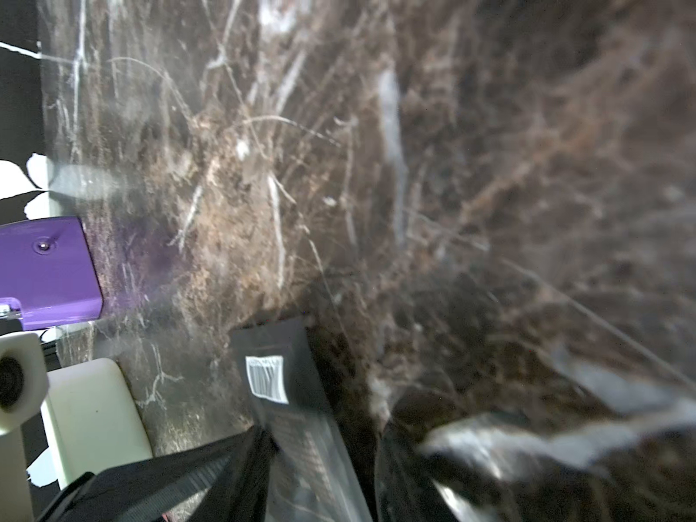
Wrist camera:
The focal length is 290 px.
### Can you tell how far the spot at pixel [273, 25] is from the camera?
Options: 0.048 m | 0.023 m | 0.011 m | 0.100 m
0.100 m

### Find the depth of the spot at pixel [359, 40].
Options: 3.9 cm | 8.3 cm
8.3 cm

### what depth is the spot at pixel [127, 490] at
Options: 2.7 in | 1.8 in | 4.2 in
4.2 in

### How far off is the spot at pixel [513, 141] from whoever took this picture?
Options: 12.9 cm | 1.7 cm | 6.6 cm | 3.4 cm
6.6 cm

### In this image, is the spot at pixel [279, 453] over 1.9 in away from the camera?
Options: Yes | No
Yes

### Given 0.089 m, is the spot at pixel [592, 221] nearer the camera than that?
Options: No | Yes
Yes

